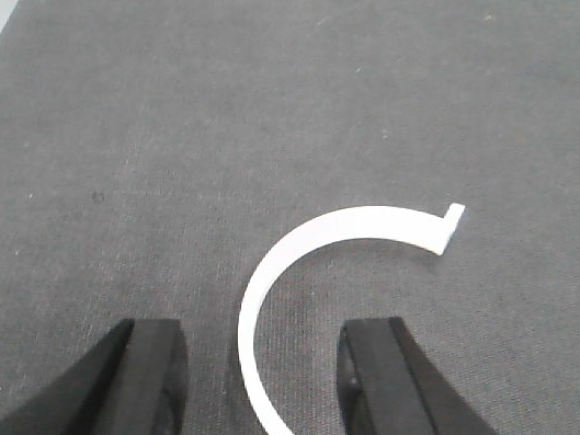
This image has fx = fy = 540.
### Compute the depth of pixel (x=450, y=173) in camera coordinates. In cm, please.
Pixel (x=450, y=173) is at a depth of 39.1 centimetres.

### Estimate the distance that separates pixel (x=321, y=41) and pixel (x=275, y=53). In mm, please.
The estimated distance from pixel (x=275, y=53) to pixel (x=321, y=41) is 43 millimetres.

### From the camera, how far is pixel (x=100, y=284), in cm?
Measured from the camera, pixel (x=100, y=284) is 32.7 centimetres away.

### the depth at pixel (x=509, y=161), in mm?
In camera coordinates, pixel (x=509, y=161) has a depth of 401 millimetres.

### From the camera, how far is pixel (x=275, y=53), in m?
The camera sees pixel (x=275, y=53) at a depth of 0.455 metres.

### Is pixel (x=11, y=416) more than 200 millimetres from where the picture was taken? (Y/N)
N

